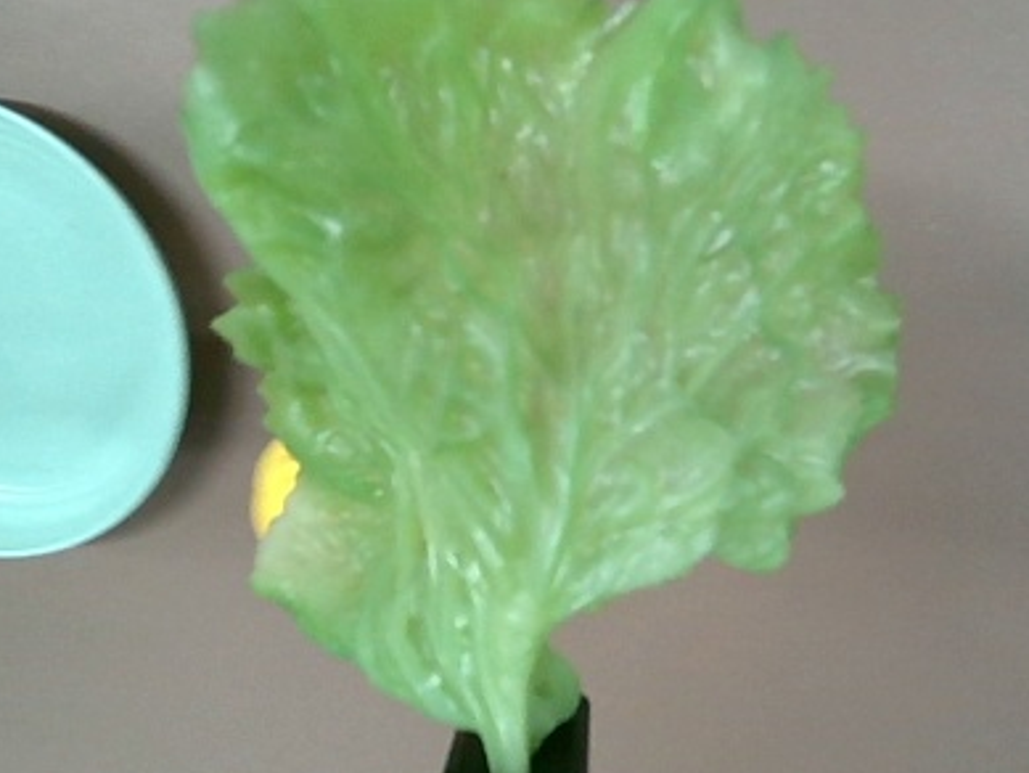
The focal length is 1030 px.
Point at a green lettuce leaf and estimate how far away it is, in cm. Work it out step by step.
Position in the image: (567, 324)
Edge pixels: (219, 11), (773, 565)
Apparent size = √((773 − 219)² + (565 − 11)²) = 783 px
True size ≈ 10.7 cm
Depth = focal length × true size / apparent size = 1030 × 10.7 / 783 = 14.1 cm
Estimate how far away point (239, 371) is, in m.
0.436
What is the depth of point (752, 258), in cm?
13.9
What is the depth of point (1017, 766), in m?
0.463
